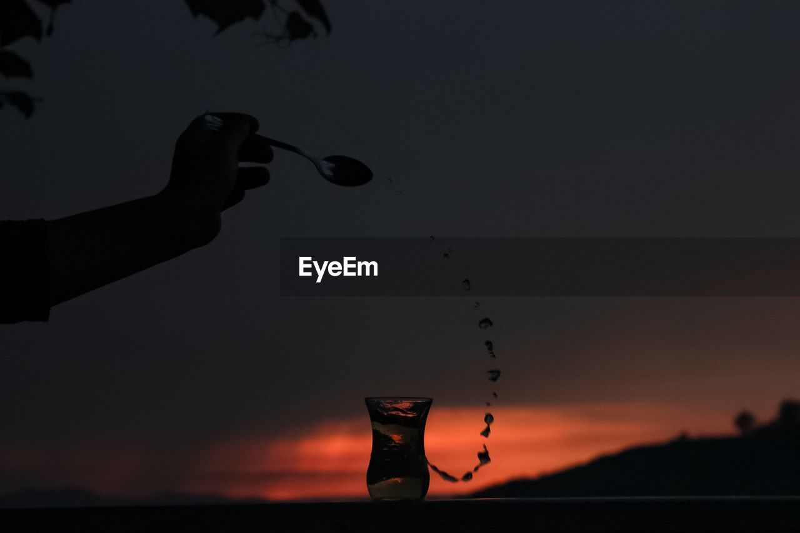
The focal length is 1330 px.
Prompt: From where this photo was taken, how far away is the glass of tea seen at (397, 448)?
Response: ~42.3 in

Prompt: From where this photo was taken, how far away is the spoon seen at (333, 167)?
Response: ~45.6 in

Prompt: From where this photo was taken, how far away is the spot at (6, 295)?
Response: ~31.0 in

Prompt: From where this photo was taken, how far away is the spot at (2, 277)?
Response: ~31.1 in

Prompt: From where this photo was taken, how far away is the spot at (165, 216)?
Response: ~33.6 in

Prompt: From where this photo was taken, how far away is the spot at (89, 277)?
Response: ~32.1 in

